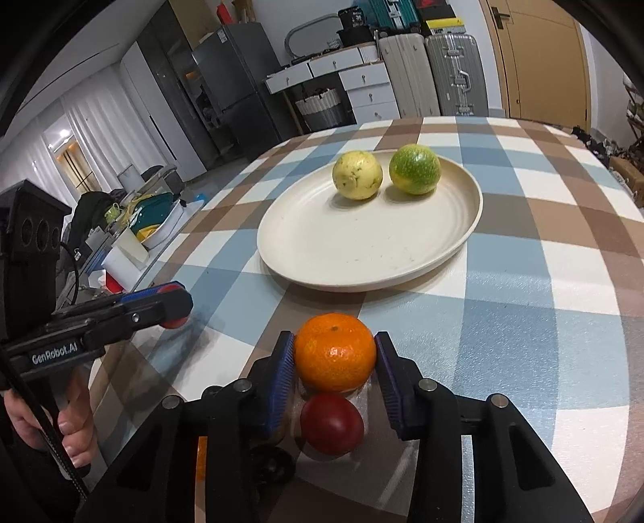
(1) Along the viewing direction, how far away is the yellow fruit at (x=357, y=175)?
(1) 20.9 centimetres
(2) 42.1 centimetres
Solution: 1
(2) Is pixel (x=418, y=78) set back farther from the camera than the cream plate at (x=362, y=258)?
(1) Yes
(2) No
Solution: 1
(3) What's the distance to the green fruit at (x=415, y=169) from the camera position?
(1) 4.3 centimetres
(2) 2.0 centimetres
(3) 19.0 centimetres
(4) 9.0 centimetres
Solution: 3
(4) Find the distance between pixel (x=466, y=250) and the camera.
(1) 28.2 centimetres
(2) 16.5 centimetres
(3) 48.2 centimetres
Solution: 2
(5) How far from the camera would you say pixel (x=412, y=101) is?
(1) 41.0 centimetres
(2) 77.9 centimetres
(3) 280.9 centimetres
(4) 147.9 centimetres
Solution: 4
(6) What distance separates pixel (x=306, y=366) from the camera?
(1) 10.5 centimetres
(2) 17.9 centimetres
(3) 30.4 centimetres
(4) 6.2 centimetres
Solution: 1
